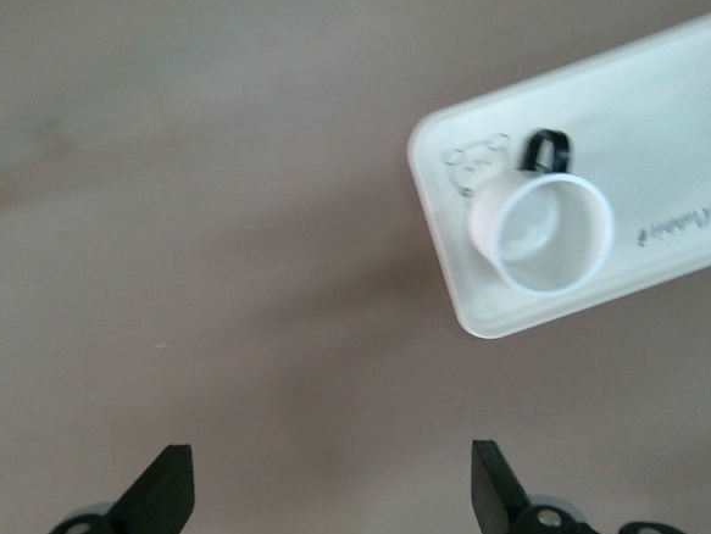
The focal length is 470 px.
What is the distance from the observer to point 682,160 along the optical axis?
42.9 cm

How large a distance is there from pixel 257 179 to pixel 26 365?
28.7 cm

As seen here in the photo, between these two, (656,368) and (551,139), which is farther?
(656,368)

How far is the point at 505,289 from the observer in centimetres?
45.2

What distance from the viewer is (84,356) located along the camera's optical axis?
0.45 m

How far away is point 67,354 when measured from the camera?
1.477 feet

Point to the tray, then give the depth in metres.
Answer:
[690, 111], 0.416 metres

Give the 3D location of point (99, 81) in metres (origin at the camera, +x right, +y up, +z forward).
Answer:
(-0.208, 0.151, 0.388)

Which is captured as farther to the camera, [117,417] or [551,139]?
[117,417]

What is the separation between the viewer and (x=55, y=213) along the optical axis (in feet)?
1.36

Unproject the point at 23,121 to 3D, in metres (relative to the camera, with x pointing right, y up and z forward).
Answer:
(-0.273, 0.120, 0.393)

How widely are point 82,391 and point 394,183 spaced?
1.189ft

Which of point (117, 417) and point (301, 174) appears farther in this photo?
point (117, 417)

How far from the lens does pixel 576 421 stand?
50.2cm

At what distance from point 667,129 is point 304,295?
364 millimetres

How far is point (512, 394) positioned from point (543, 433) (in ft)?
0.21

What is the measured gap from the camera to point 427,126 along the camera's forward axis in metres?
0.41

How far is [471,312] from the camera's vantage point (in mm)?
456
